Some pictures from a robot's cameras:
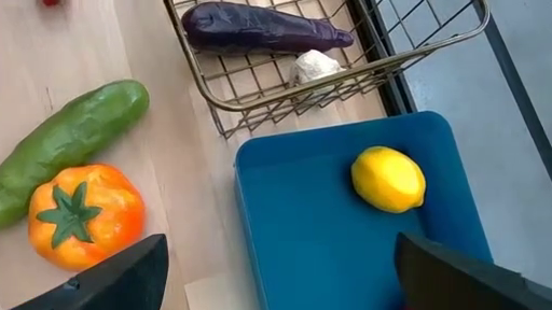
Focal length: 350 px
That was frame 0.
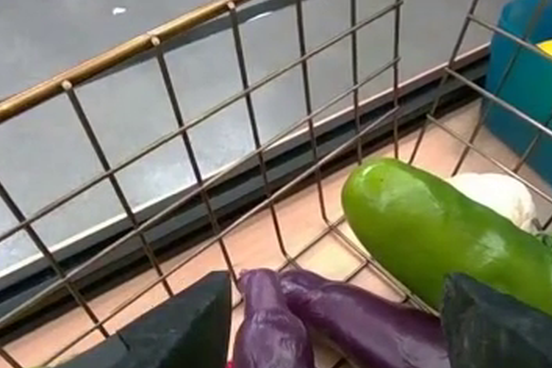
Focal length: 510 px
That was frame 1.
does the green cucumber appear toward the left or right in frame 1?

right

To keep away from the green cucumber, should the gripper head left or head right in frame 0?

right

